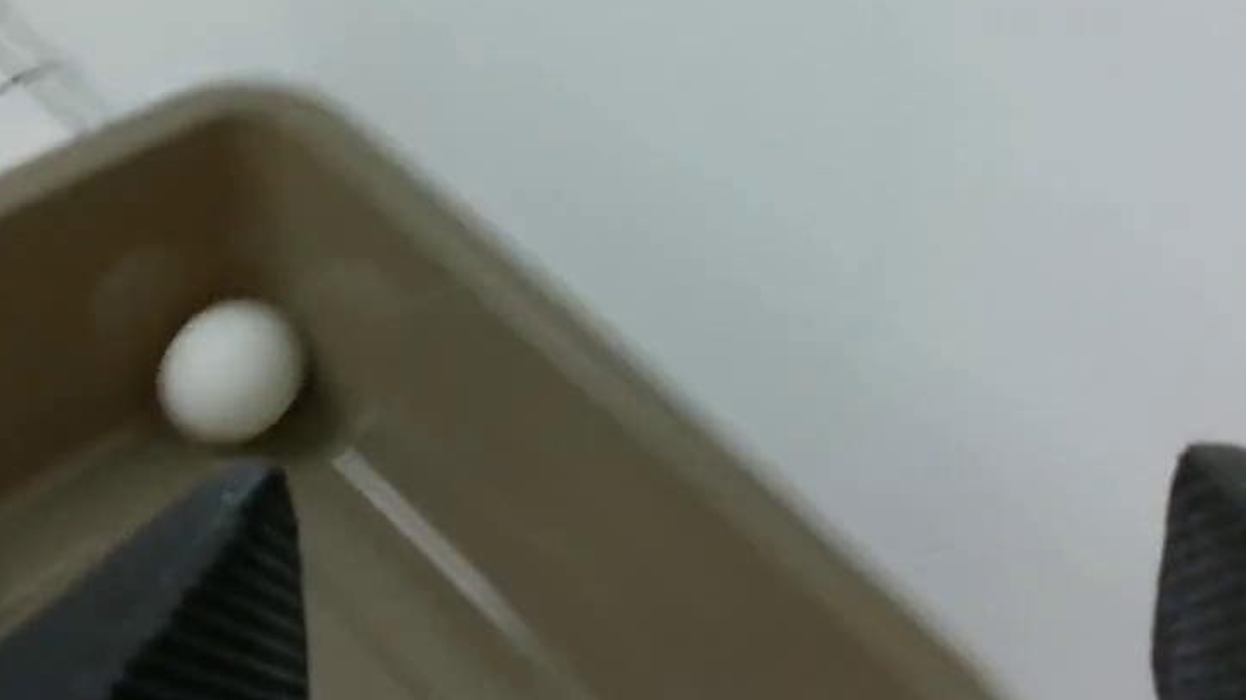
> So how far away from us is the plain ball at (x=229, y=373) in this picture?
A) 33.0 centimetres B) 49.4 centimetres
B)
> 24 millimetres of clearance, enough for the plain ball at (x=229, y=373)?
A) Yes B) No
B)
